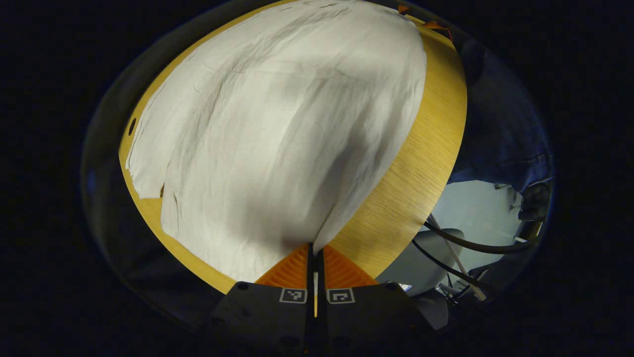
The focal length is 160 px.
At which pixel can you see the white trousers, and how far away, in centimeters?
(277, 129), 12.1 centimeters

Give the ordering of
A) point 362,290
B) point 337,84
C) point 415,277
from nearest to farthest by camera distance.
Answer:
point 362,290 < point 337,84 < point 415,277

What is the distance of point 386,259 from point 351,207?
0.07 meters

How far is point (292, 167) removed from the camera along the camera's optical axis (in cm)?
12.4

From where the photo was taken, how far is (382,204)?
12.1 centimetres

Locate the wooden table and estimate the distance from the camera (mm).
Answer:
(416, 163), 115 mm

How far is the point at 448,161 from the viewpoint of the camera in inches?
4.37

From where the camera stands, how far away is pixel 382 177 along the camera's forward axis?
11.8cm

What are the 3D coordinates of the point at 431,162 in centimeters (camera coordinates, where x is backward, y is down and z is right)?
(-11.3, -1.9, 10.1)

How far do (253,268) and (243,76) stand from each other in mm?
234

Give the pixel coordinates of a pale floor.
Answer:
[475, 213]

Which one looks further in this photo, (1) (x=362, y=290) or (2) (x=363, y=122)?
(2) (x=363, y=122)

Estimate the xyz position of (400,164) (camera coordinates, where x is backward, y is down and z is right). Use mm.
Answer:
(-116, -16, 68)

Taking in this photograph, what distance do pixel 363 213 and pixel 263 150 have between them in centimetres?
10.1

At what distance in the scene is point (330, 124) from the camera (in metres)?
0.12

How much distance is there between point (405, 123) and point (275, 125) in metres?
0.11

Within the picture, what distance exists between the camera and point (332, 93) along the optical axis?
114 millimetres

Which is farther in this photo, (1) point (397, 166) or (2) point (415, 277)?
(2) point (415, 277)

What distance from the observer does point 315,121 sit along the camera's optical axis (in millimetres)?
118

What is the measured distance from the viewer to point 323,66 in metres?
0.11
